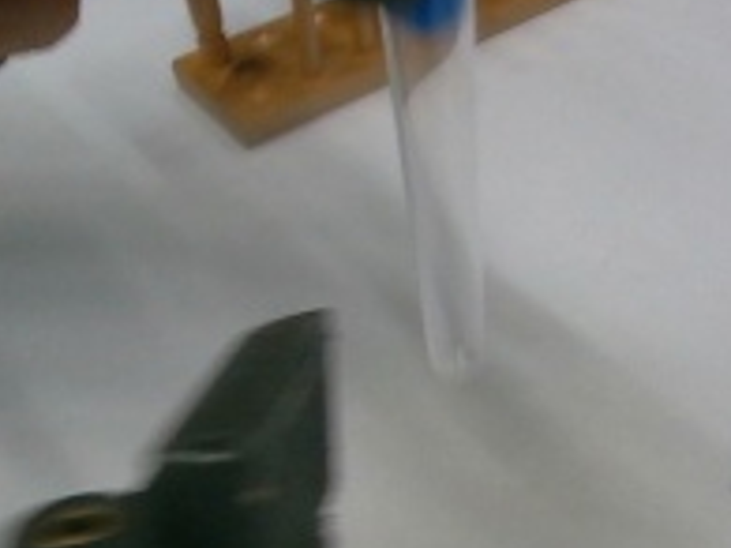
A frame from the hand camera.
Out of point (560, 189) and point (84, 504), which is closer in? Looks like point (84, 504).
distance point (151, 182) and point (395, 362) Roughly 5.9 inches in a straight line.
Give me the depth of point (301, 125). It's 15.3 inches away.
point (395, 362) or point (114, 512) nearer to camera Point (114, 512) is nearer.
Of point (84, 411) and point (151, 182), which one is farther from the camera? Point (151, 182) is the farther one.
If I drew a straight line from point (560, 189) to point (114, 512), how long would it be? I get 11.7 inches.
